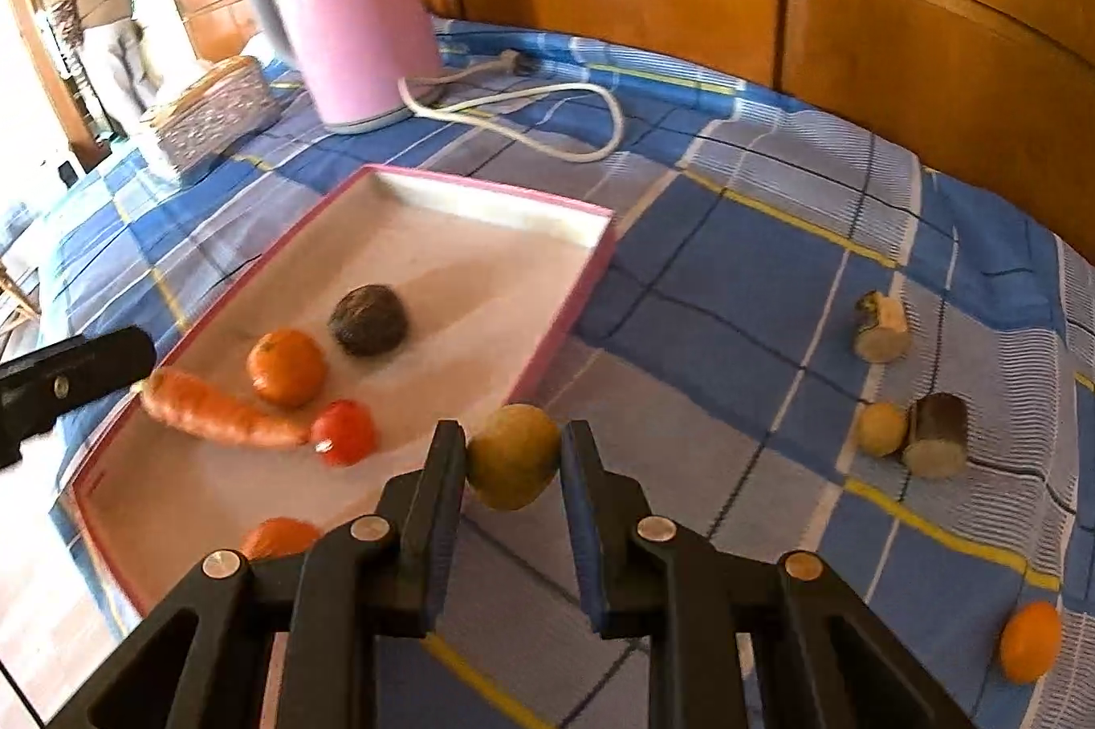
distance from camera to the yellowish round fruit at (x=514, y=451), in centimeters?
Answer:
~11.4 cm.
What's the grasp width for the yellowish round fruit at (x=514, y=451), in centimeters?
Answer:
~2.6 cm.
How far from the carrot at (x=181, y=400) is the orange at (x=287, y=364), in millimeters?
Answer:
~63 mm.
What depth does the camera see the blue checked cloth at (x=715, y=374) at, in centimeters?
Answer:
~22.4 cm.
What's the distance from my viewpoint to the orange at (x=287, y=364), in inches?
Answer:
~8.7 in.
